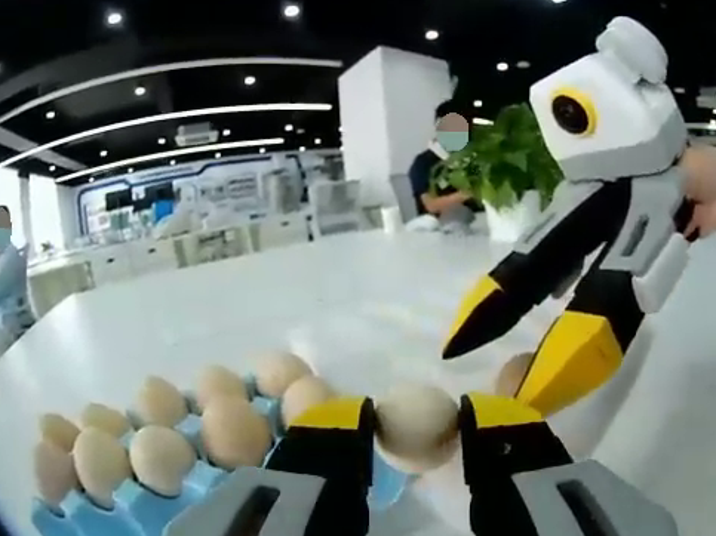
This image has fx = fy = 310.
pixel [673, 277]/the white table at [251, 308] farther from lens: The white table at [251, 308].
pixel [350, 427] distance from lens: 9.0 cm.
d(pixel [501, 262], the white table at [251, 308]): 41.2 cm.
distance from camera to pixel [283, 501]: 5.1 cm.
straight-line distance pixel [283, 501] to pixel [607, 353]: 10.9 cm.
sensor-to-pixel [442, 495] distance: 13.1 cm.
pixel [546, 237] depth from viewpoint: 14.6 cm.
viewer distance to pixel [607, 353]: 8.2 cm.
